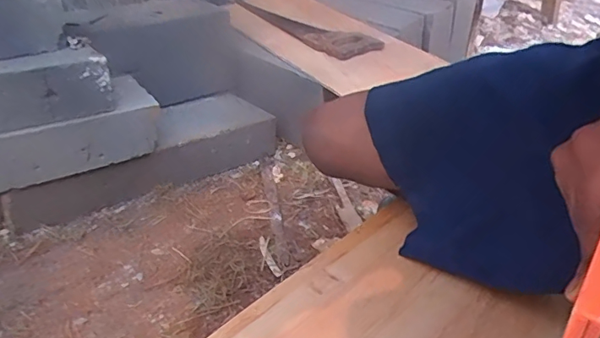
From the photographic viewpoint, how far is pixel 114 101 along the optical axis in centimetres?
85.2

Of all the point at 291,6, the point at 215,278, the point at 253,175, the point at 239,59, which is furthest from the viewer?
the point at 291,6

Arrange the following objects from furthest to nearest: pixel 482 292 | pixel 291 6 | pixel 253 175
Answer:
pixel 291 6 → pixel 253 175 → pixel 482 292

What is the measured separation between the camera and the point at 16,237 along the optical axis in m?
0.815

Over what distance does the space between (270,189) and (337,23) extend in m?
0.462

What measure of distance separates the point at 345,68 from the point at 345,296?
0.698 meters

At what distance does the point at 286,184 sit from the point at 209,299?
361mm

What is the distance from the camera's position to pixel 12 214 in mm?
802

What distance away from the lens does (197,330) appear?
0.693m

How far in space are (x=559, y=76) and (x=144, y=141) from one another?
69.0cm

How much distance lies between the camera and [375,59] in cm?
109.5

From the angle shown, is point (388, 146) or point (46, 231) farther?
point (46, 231)

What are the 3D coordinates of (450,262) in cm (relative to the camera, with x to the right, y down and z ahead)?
(15.9, 9.9, 53.2)

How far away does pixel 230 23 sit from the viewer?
1165 millimetres

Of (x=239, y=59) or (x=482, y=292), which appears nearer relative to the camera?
(x=482, y=292)

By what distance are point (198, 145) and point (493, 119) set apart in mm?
631

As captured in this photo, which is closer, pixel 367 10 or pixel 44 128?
pixel 44 128

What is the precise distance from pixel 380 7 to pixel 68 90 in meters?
0.830

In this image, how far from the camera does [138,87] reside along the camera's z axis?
0.963 meters

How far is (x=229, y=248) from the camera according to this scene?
0.852m

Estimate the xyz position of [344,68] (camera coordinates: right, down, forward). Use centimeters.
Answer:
(9.6, -21.9, 109.2)

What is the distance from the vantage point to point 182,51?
108.6 cm

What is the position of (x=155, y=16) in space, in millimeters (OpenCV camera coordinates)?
(-309, -325, 1038)
